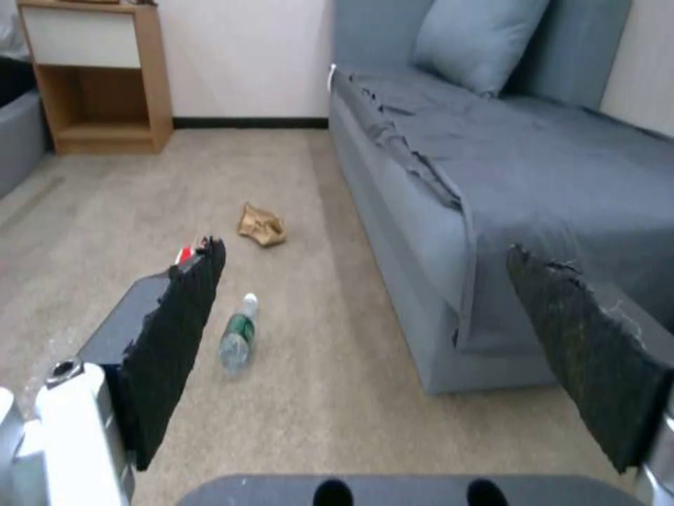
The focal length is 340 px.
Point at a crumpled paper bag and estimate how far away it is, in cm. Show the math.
Position in the image: (260, 225)
Endpoints: (240, 216), (285, 239)
Apparent span = sqrt((285 - 240)^2 + (239 - 216)^2) = 51 px
Physical span: about 16.0 cm
Distance from the camera = focal length * physical span / apparent span = 340 * 16.0 / 51 = 106.7 cm
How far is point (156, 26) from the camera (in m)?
1.554
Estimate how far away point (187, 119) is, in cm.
178.0
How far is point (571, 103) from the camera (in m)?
1.123
